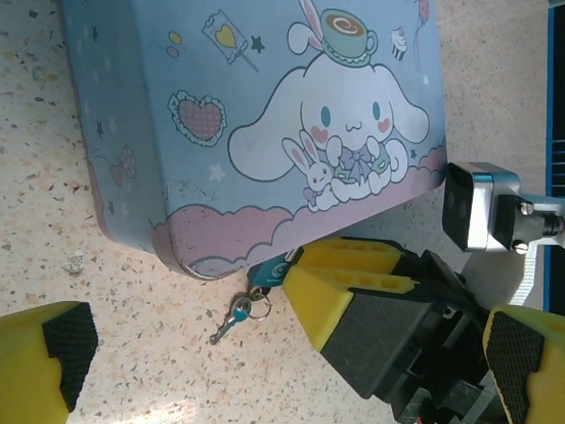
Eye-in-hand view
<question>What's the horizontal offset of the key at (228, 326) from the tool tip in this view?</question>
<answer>Maybe 3.1 cm to the left.</answer>
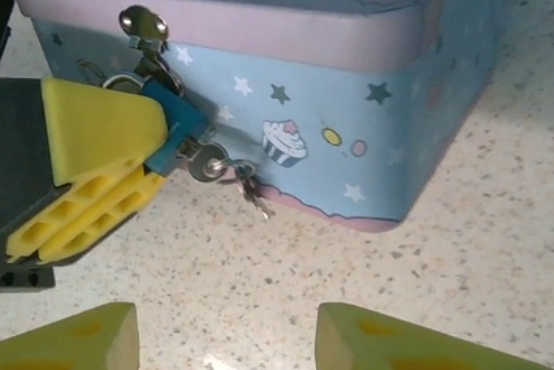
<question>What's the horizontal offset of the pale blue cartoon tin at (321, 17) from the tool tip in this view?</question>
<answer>Maybe 2.4 cm to the right.</answer>
